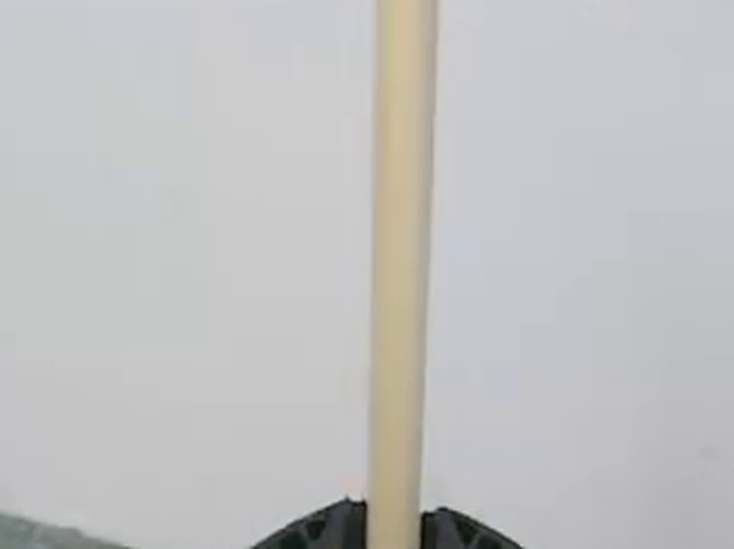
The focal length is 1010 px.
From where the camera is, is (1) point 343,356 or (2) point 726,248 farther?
(1) point 343,356

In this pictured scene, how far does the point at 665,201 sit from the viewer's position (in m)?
0.374

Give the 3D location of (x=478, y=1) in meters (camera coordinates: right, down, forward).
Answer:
(0.040, -0.096, 0.362)

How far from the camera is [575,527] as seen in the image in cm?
44.6

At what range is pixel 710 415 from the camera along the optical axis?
40.6cm

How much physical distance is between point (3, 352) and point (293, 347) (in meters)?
0.139

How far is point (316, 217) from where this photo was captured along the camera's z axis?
41.5 cm

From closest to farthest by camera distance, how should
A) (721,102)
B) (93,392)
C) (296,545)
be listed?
(296,545), (721,102), (93,392)

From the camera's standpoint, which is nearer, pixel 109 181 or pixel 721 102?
pixel 721 102

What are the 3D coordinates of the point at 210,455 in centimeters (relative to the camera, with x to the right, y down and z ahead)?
(-7.3, 8.5, 48.0)

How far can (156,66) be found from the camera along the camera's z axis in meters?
0.406

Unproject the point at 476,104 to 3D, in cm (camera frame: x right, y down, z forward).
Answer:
(4.1, -6.3, 37.8)

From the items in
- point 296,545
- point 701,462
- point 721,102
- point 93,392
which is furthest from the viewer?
point 93,392

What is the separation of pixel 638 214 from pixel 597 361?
6.6 cm

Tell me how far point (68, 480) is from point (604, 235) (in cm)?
28.8

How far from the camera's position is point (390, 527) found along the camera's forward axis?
0.398 feet

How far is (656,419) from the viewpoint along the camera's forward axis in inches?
16.28

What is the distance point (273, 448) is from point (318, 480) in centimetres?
2.5

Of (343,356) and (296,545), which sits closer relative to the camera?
(296,545)

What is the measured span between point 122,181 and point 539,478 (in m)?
0.217

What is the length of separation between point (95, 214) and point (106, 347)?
64 mm

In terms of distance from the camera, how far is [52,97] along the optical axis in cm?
42.4

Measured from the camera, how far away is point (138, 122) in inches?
16.46
